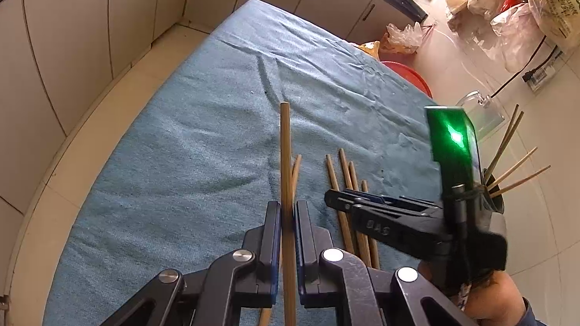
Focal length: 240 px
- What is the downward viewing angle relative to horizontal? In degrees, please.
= 51
